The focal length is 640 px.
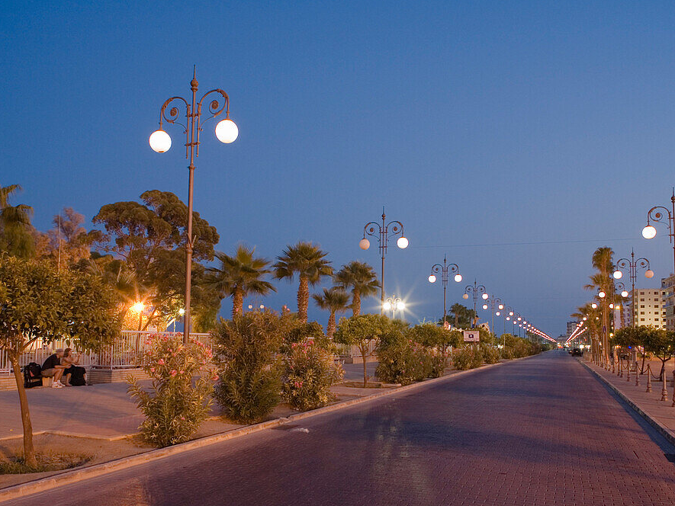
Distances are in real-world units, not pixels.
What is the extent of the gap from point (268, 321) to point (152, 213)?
36187mm

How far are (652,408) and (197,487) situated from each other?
13835 millimetres

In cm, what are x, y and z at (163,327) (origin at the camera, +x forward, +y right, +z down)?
(4541, -1236, 529)

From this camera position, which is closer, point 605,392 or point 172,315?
point 605,392

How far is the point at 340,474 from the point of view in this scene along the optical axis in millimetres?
8226

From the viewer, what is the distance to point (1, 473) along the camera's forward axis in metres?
8.11

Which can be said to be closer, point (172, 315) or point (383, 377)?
point (383, 377)

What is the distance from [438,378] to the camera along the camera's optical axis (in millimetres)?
30232

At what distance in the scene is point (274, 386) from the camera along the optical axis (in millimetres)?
13289

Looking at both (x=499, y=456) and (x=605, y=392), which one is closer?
(x=499, y=456)

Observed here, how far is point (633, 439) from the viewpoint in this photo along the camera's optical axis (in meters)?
12.0

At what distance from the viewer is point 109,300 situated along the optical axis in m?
8.49

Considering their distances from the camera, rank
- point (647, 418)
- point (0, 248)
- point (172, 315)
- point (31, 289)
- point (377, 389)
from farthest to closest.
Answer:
1. point (172, 315)
2. point (0, 248)
3. point (377, 389)
4. point (647, 418)
5. point (31, 289)

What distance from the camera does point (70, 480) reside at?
7.84 m

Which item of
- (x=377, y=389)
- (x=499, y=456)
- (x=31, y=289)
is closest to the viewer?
(x=31, y=289)

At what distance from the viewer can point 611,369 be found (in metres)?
43.1

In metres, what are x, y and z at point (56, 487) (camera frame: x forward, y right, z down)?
(7.59, -3.33, 2.78)

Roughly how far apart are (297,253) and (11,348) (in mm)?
29010

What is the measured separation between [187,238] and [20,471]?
17.5ft

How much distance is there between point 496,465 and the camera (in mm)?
8960

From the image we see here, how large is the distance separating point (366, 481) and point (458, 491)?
1140 mm

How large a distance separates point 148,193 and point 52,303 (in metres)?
42.2

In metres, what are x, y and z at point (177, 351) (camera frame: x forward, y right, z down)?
(10.41, -2.61, 1.61)
